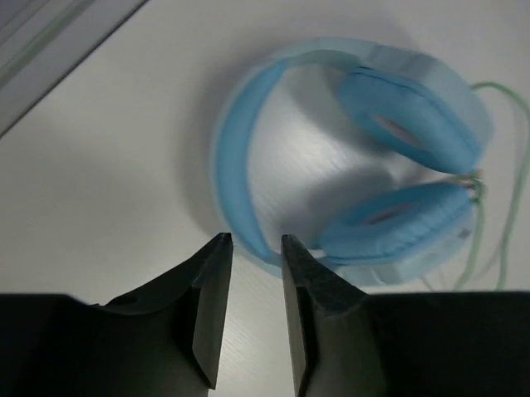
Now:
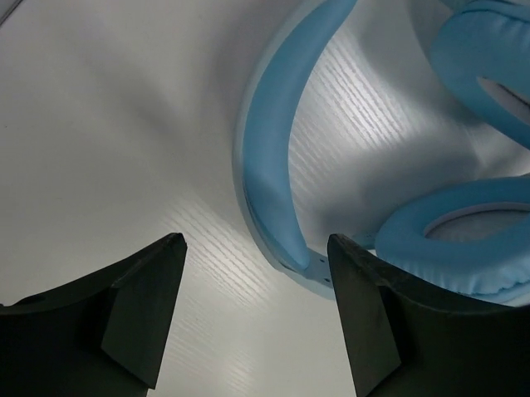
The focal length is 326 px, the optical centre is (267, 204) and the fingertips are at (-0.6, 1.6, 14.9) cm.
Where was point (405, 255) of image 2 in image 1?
[336, 239]
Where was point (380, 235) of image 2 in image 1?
[322, 233]
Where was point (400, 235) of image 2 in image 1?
[335, 228]
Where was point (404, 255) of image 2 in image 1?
[336, 239]
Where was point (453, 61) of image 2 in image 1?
[350, 106]
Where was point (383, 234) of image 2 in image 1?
[324, 231]
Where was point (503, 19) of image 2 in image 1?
[369, 77]
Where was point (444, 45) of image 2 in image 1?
[343, 96]
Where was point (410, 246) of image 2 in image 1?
[340, 233]
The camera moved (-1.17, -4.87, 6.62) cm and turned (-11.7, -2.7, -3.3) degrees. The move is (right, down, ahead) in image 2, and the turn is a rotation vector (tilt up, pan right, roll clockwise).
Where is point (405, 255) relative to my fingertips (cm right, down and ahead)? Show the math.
Same point in image 1: (336, 239)
Lens distortion: small
With the camera's turn undone = (336, 239) rotated by (11.7, 2.7, 3.3) degrees = (352, 177)
Parallax in y = 177 - 255 = -78 px
Pixels from centre = 177 - 204 = -27 px
Depth = (focal length * move down - pixels from centre * move ahead) / parallax = (326 * (-4.87) - (-27) * 6.62) / (-78) = (-1587.62 - (-178.74)) / (-78) = -1408.88 / (-78) = 18.1 cm
Right of the camera = (x - centre x) * depth / focal length = (405 - 267) * 18.1 / 326 = 7.7 cm
Down from the camera = (y - centre y) * depth / focal length = (255 - 204) * 18.1 / 326 = 2.8 cm
Offset = (right, down, depth) - fingertips = (7.7, 2.8, 18.1) - (-0.6, 1.6, 14.9) = (8.3, 1.2, 3.2) cm
Between the fingers? no
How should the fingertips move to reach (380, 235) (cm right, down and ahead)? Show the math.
Same point in image 1: (322, 233)
Lens distortion: small
With the camera's turn undone = (322, 233) rotated by (11.7, 2.7, 3.3) degrees = (338, 170)
Parallax in y = 170 - 235 = -65 px
Pixels from centre = 170 - 204 = -34 px
Depth = (focal length * move down - pixels from centre * move ahead) / parallax = (326 * (-4.87) - (-34) * 6.62) / (-65) = (-1587.62 - (-225.08)) / (-65) = -1362.54 / (-65) = 21.0 cm
Right of the camera = (x - centre x) * depth / focal length = (380 - 267) * 21.0 / 326 = 7.3 cm
Down from the camera = (y - centre y) * depth / focal length = (235 - 204) * 21.0 / 326 = 2.0 cm
Offset = (right, down, depth) - fingertips = (7.3, 2.0, 21.0) - (-0.6, 1.6, 14.9) = (7.9, 0.4, 6.1) cm
Between the fingers? no
